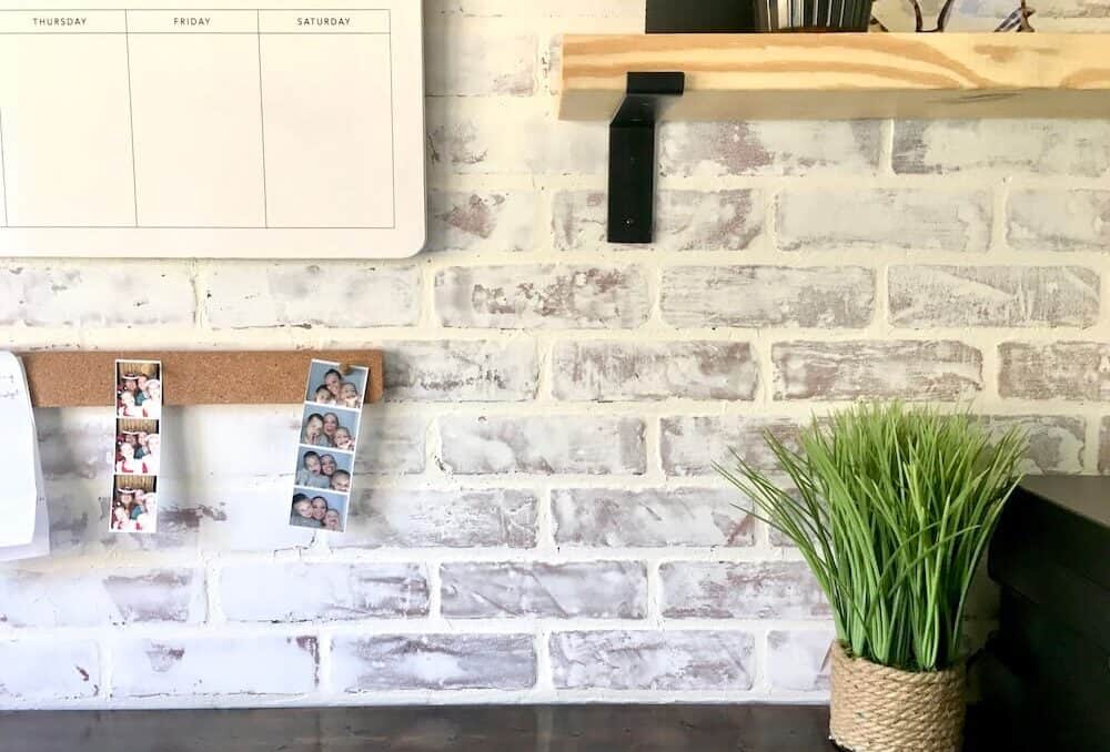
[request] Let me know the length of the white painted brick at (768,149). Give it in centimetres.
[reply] around 19.6 centimetres
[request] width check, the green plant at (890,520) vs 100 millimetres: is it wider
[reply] yep
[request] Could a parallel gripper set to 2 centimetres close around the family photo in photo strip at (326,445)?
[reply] nope
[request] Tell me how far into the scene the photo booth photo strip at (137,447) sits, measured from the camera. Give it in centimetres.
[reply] That's 121.9 centimetres.
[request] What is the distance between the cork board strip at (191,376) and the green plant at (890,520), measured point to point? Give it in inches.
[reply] My estimate is 24.1 inches.
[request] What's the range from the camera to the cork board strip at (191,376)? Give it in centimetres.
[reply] Close to 121.5 centimetres.
